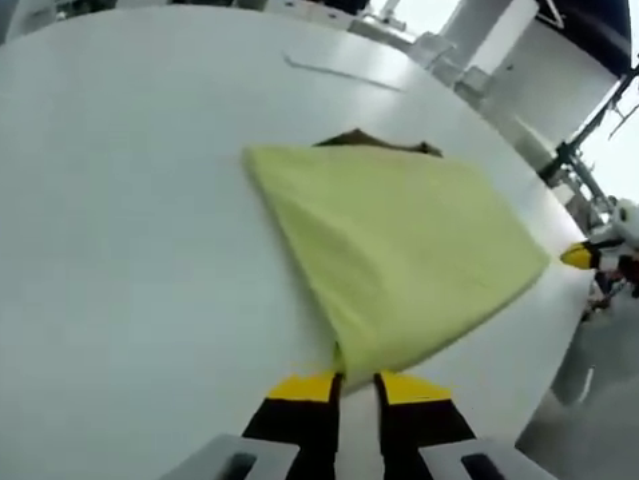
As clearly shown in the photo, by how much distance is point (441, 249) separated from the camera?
22.9cm

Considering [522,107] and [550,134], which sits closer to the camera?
[550,134]

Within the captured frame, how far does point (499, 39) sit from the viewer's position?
281.4 cm

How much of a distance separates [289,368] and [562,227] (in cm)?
67.9

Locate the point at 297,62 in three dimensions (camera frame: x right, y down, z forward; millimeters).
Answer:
(-48, -314, 433)

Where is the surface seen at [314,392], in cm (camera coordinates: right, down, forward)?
(-0.3, 5.4, 9.0)

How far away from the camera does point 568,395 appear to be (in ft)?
0.63

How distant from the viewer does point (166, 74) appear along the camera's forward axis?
0.922ft

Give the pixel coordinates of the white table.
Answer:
[90,246]

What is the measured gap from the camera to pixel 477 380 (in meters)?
0.17

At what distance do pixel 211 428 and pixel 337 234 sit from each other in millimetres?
141

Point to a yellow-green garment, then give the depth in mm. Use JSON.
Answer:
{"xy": [397, 240], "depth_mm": 215}

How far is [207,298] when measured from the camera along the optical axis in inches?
5.75

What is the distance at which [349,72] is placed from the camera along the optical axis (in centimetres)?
49.6

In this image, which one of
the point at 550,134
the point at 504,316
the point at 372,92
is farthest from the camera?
the point at 550,134

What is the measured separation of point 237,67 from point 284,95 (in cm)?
10.2

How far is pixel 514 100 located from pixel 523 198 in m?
4.92

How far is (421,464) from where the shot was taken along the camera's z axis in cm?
5.2

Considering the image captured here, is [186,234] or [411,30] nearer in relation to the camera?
[186,234]
